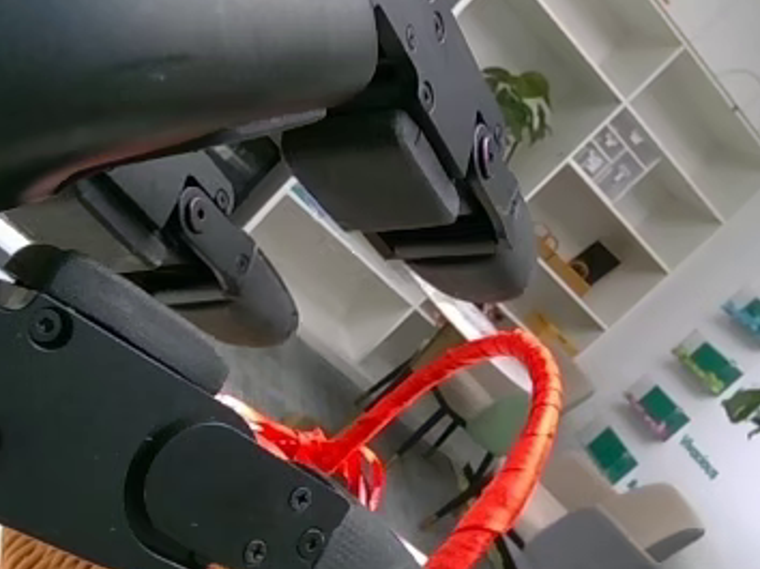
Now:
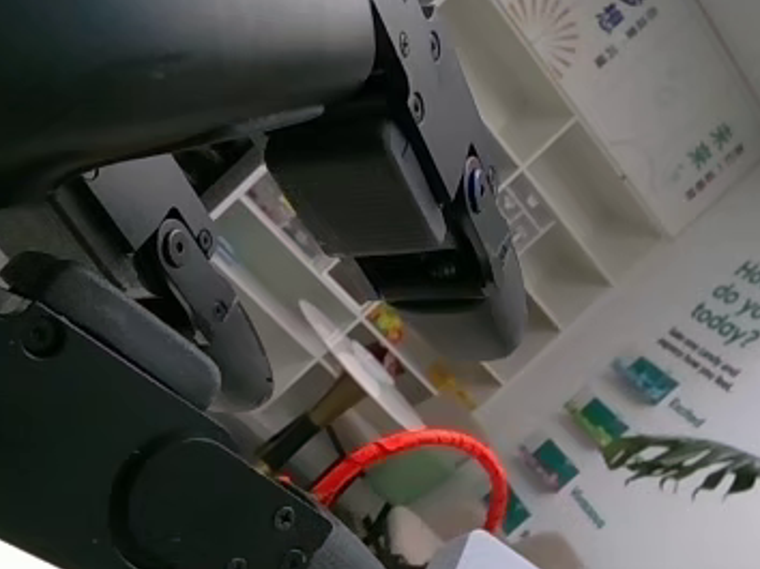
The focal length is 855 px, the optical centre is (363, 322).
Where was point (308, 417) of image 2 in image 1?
[411, 365]
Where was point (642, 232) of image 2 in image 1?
[756, 166]
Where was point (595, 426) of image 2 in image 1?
[706, 372]
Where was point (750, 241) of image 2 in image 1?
out of view
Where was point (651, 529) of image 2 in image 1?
out of view
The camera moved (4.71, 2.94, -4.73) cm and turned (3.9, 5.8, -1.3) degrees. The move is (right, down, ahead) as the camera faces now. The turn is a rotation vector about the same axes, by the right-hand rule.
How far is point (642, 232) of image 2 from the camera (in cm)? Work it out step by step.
In image 1: (756, 166)
Lens distortion: small
Without the rotation = (756, 166) rotated by (-3.9, -5.8, 1.3) degrees = (655, 238)
Disparity in x = 655 - 642 = 13 px
Pixels from centre = 655 - 363 = 292 px
Depth = (focal length × move right - pixels from centre × move ahead) / disparity = (855 × 4.71 - 292 × (-4.73)) / 13 = (4027.05 - (-1381.16)) / 13 = 5408.21 / 13 = 416.0 cm
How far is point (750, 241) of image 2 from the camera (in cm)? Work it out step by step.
In image 1: out of view, so can't triangulate
Depth ≈ 364.5 cm
